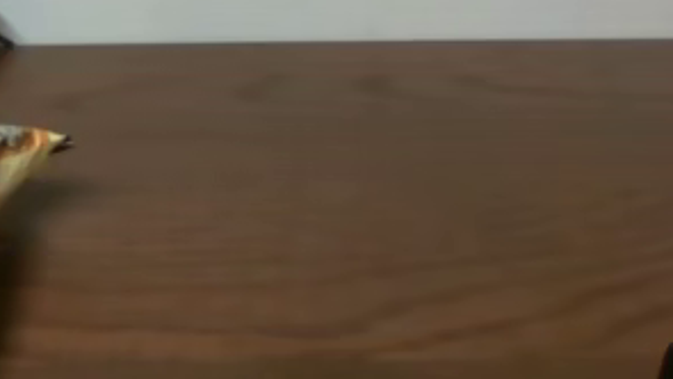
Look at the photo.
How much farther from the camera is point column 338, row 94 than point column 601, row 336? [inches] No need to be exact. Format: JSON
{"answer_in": 7}

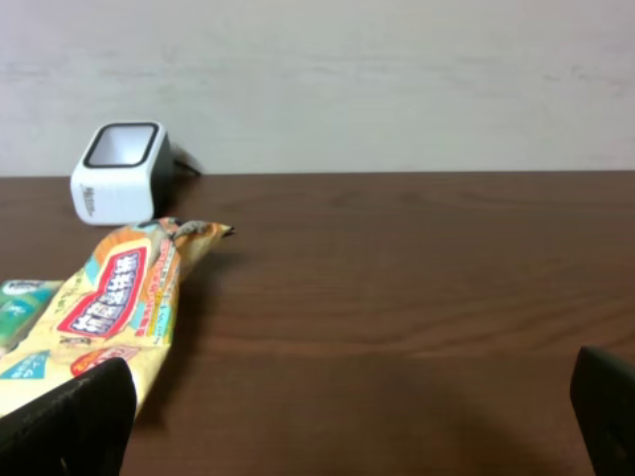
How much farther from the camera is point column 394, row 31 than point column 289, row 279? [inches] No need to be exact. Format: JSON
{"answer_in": 4}

